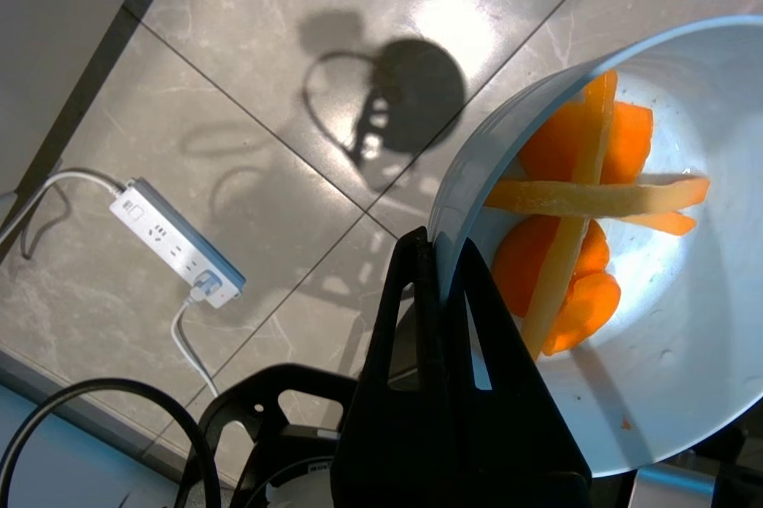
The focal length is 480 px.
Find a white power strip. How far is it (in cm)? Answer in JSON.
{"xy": [145, 212], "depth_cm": 65.5}
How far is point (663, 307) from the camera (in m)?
0.187
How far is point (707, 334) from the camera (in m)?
0.172
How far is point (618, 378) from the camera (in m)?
0.186
